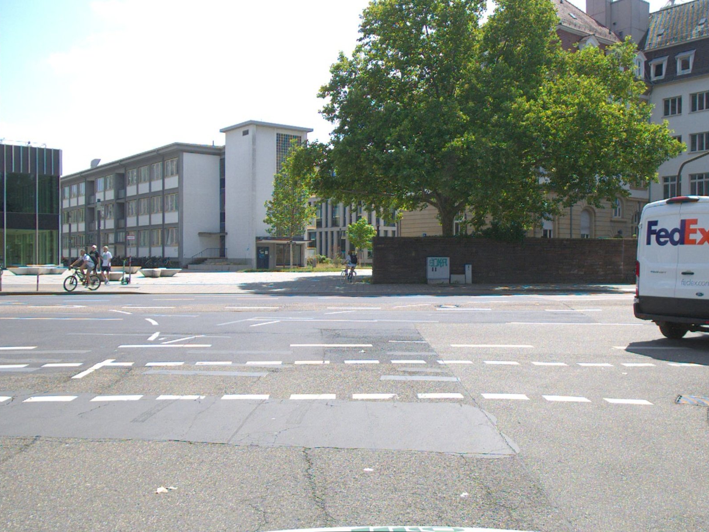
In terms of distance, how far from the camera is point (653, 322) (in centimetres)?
1339

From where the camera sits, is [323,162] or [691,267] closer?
[691,267]

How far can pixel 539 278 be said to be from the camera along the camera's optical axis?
125 feet

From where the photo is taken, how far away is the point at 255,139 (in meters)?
65.6

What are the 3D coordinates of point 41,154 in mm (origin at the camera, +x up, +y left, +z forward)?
(9236, 27075, 62408)

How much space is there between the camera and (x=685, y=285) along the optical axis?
12133 mm

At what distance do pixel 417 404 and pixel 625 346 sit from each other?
257 inches

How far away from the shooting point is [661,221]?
1267 centimetres

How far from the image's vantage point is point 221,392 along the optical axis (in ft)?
26.6

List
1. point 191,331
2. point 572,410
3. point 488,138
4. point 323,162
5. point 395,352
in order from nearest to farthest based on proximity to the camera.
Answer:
point 572,410 < point 395,352 < point 191,331 < point 488,138 < point 323,162

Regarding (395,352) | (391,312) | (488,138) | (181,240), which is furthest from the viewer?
(181,240)

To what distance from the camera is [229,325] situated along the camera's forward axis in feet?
51.3

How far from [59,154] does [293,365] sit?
196 feet

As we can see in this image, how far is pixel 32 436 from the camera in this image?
6270mm

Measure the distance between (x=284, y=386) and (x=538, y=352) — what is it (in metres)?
4.87

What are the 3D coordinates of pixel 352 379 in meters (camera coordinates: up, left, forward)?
(-1.34, 0.03, 8.87)

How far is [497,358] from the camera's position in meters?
10.7

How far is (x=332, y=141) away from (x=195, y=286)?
10867 millimetres

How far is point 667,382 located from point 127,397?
262 inches

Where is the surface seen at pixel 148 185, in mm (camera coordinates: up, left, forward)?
(7942, 21376, 74837)

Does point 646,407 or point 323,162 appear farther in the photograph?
point 323,162

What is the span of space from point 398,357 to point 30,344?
6467 millimetres

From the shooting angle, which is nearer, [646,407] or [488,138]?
[646,407]
